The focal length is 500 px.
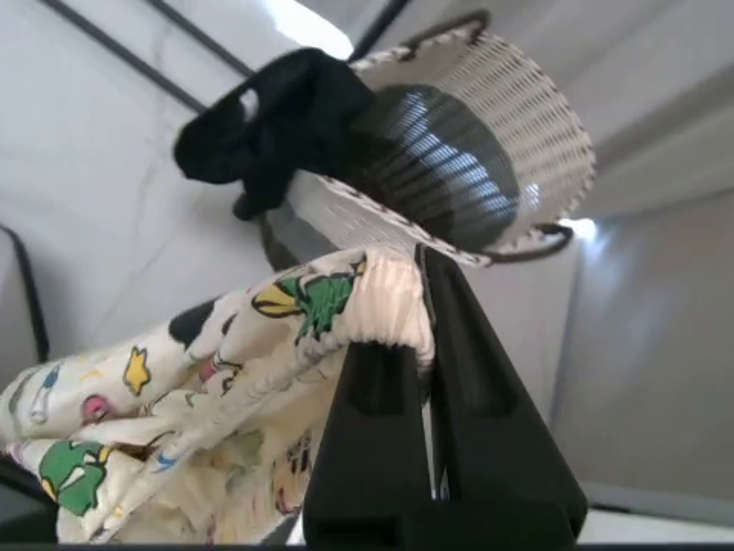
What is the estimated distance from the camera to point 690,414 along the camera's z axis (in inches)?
39.89

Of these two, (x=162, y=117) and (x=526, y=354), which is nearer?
(x=162, y=117)

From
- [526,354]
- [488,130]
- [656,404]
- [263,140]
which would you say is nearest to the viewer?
[263,140]

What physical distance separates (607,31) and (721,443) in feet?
2.677

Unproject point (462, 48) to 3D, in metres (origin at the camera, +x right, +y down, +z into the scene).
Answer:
(0.136, -0.324, 0.697)

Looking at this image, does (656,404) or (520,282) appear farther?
(520,282)

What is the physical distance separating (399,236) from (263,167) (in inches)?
6.71

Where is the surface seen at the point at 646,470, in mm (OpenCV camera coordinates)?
(583, 408, 1016)

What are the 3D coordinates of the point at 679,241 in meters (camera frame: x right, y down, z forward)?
(0.799, -0.088, 1.244)

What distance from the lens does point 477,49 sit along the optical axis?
72.0cm

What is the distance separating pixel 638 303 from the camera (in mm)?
1251

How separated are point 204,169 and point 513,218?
1.803 feet

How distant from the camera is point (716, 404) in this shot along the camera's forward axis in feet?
3.231

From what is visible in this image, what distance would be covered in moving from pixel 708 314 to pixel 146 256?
118.5cm

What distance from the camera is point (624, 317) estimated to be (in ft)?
4.139

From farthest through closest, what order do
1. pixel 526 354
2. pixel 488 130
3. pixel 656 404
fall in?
1. pixel 526 354
2. pixel 656 404
3. pixel 488 130

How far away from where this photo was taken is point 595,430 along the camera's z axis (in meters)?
1.154

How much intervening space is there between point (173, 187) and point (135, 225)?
98 millimetres

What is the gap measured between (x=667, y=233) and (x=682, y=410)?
485 millimetres

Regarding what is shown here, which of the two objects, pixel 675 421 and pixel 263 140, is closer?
pixel 263 140

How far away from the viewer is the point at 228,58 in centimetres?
99.2

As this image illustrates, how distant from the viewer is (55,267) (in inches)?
30.15

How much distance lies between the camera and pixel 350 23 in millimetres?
1079
